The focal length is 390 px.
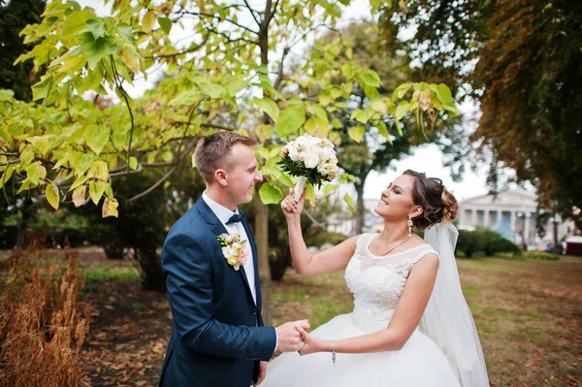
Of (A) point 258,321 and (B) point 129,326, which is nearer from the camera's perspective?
(A) point 258,321

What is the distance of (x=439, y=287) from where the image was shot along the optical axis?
2.59 m

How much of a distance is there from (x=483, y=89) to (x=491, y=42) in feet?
2.46

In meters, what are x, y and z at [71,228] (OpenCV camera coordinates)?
(-8.25, 1.31, 14.64)

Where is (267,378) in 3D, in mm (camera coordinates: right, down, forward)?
(-143, 1113, 2342)

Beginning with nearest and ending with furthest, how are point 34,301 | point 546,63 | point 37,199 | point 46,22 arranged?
point 46,22 < point 34,301 < point 546,63 < point 37,199

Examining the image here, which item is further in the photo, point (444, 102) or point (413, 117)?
point (413, 117)

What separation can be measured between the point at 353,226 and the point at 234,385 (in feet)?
64.8

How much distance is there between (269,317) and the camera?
420 centimetres

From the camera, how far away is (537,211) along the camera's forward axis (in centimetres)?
2162

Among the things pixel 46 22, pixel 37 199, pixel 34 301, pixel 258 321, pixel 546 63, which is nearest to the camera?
pixel 258 321

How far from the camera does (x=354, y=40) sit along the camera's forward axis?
66.0ft

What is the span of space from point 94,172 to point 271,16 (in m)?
2.10

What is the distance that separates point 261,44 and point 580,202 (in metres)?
8.31

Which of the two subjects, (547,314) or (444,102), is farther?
(547,314)

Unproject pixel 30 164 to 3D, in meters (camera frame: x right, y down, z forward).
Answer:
(-1.63, -0.18, 2.44)

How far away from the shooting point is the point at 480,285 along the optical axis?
10797 millimetres

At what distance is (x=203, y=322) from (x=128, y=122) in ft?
7.58

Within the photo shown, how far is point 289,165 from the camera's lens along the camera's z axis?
2.24m

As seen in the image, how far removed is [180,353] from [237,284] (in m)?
0.39

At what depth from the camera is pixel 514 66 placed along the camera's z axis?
17.5 feet

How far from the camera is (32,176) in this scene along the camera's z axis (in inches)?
90.0

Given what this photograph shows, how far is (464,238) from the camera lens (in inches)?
830
